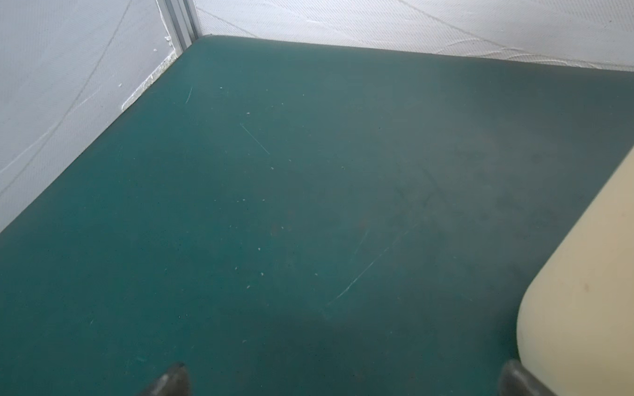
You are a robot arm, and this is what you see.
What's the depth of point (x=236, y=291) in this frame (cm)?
19.6 centimeters from the camera.
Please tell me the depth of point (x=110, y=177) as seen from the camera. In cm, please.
I'd estimate 27.1 centimeters.
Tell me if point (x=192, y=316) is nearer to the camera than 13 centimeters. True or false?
false
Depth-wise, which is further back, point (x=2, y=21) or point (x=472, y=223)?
Point (x=2, y=21) lies farther out.
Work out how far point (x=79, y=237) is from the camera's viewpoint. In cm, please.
Close to 23.4 centimeters.
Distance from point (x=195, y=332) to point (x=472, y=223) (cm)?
About 18.7 centimeters, straight-line.
